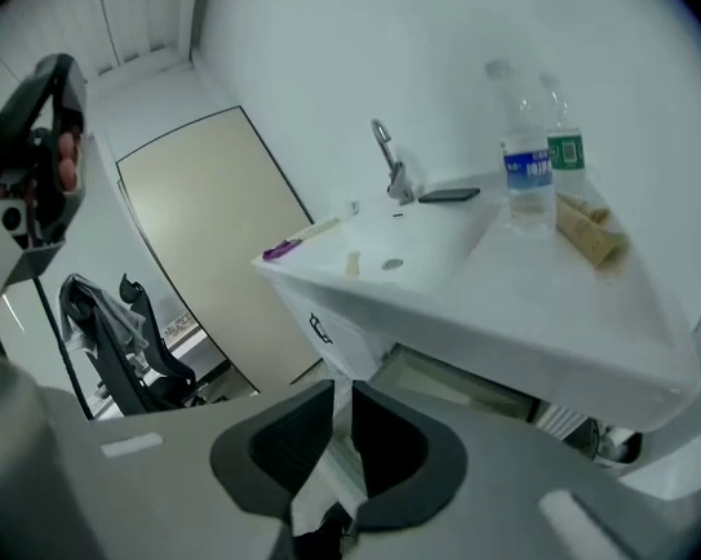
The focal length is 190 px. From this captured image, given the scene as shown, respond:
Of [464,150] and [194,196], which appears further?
[194,196]

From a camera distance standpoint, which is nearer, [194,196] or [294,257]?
[294,257]

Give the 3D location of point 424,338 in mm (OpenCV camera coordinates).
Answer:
(65, 51, 162)

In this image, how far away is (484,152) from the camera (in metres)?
0.390

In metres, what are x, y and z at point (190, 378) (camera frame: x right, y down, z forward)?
(-1.179, 0.719, 1.088)

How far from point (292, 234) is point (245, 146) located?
0.678 metres

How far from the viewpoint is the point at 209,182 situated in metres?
0.966

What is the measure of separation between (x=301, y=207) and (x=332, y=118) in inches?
25.41

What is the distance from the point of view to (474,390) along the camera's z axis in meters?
0.263

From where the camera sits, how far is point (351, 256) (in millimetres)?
739

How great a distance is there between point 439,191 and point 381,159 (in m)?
0.262

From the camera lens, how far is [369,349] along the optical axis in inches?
17.70

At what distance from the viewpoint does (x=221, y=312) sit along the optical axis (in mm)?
1024

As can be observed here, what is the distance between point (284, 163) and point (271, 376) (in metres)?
1.366

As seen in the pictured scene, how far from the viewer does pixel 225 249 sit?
1.030 meters

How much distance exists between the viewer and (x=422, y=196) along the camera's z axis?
512mm

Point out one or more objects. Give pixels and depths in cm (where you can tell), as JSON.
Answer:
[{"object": "sink", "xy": [540, 310]}, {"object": "drawer", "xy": [449, 385], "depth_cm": 30.8}]

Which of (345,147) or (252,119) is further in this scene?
(252,119)
